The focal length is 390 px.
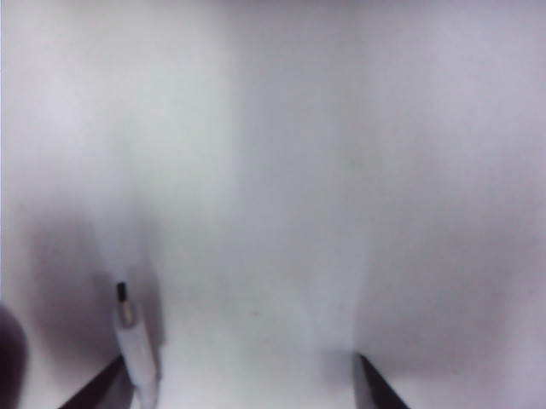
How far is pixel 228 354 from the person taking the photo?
103mm

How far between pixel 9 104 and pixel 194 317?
0.065 m

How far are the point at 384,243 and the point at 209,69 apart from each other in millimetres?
55

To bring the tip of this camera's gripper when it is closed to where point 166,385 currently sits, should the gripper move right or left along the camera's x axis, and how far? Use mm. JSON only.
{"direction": "left", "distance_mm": 22}

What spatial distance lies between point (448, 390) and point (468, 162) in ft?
0.203

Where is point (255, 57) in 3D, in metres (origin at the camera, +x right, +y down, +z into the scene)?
(-0.005, -0.030, 0.080)

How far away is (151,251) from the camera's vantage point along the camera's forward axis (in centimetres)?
9.5

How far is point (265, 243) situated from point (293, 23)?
1.90 inches

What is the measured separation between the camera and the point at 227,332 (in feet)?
0.331

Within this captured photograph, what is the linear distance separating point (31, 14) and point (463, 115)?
91 millimetres

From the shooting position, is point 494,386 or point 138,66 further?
point 494,386

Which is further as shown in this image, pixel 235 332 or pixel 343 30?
pixel 235 332

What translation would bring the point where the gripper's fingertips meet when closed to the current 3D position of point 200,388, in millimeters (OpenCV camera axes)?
(-13, 13, 12)

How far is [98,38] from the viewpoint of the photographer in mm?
80

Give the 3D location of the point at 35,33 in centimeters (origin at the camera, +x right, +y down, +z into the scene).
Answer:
(-5.1, -3.6, 8.0)

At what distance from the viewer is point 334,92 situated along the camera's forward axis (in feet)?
0.266

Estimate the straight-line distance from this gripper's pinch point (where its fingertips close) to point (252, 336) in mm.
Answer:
7

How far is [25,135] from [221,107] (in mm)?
45

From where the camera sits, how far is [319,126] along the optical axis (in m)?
0.083

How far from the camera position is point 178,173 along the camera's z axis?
0.289 ft

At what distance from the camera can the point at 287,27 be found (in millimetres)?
78

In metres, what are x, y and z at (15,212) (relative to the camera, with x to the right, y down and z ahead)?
(-0.063, 0.002, 0.093)

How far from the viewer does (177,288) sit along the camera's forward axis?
0.320ft

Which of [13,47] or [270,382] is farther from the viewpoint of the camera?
[270,382]
